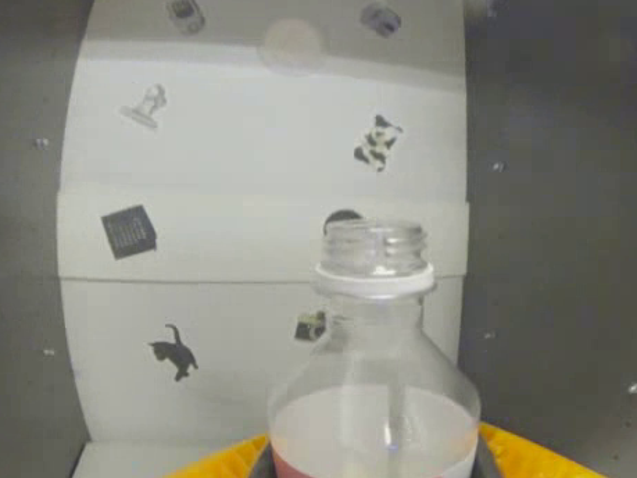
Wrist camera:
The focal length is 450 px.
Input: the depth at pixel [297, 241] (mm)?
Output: 373 mm
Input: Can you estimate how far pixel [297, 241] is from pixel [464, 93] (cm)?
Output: 23.7 cm
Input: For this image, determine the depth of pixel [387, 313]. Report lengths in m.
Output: 0.108 m
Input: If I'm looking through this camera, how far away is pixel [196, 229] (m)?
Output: 0.352 m
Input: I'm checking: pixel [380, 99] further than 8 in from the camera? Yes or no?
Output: Yes
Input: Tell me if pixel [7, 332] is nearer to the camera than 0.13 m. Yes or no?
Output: No
